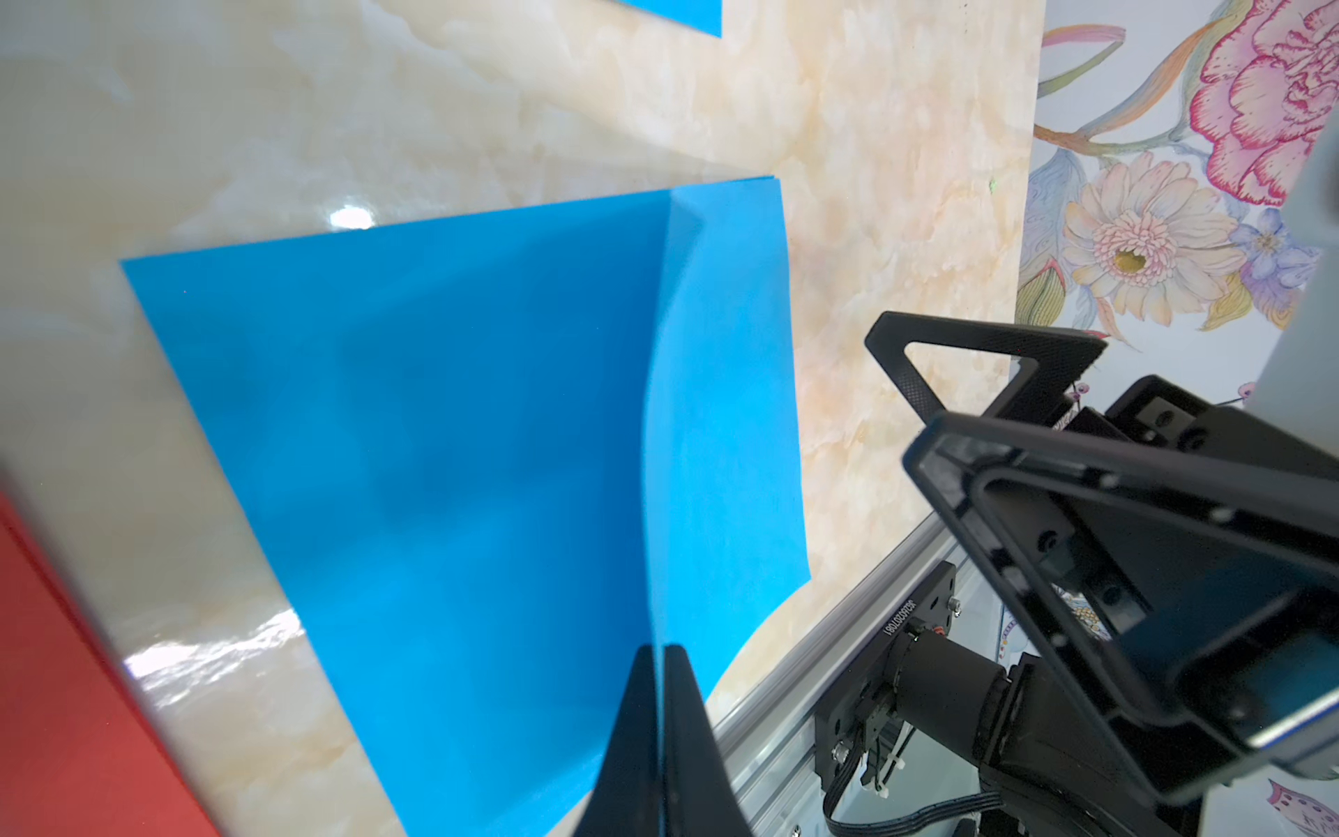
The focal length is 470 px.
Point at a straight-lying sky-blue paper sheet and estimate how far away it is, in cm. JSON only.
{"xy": [495, 402], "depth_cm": 13.2}
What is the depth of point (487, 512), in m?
0.136
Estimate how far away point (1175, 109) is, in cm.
39.1
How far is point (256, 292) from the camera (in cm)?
9.7
